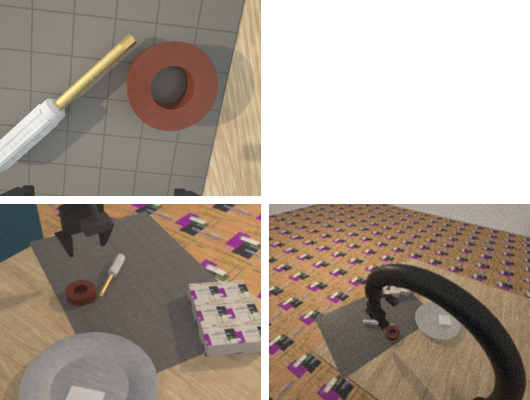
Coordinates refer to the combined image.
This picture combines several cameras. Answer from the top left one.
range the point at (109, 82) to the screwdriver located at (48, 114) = 53 mm
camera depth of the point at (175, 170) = 189 mm
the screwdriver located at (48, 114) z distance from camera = 150 mm
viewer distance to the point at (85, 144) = 178 mm
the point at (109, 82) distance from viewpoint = 168 mm
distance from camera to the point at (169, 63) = 148 mm
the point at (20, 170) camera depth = 180 mm
